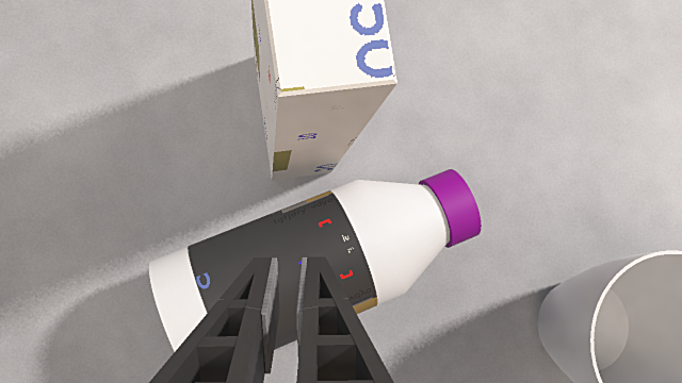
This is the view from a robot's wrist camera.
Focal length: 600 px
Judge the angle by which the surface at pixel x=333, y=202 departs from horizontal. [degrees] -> 51°
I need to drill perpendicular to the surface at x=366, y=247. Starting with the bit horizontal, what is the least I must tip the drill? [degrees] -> 88°
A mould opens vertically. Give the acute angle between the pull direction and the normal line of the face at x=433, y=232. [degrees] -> 33°
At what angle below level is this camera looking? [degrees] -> 80°
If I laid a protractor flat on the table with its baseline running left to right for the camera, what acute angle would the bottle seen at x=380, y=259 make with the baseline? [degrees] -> 22°
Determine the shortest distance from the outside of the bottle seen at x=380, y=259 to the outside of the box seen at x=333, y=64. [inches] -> 0.4 inches
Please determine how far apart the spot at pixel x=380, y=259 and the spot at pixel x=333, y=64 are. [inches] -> 4.1 inches
